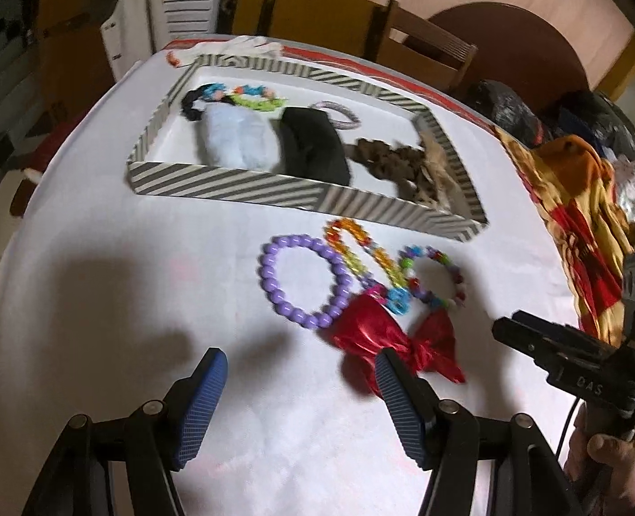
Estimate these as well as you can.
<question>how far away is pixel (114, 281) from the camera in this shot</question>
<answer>15.2 cm</answer>
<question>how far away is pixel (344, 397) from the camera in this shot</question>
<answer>16.5 cm</answer>
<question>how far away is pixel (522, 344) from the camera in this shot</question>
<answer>15.3 cm</answer>
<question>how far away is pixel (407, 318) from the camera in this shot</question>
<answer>20.7 cm</answer>
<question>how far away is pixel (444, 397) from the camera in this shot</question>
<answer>18.5 cm</answer>
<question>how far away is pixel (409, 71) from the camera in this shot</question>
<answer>79.4 cm</answer>
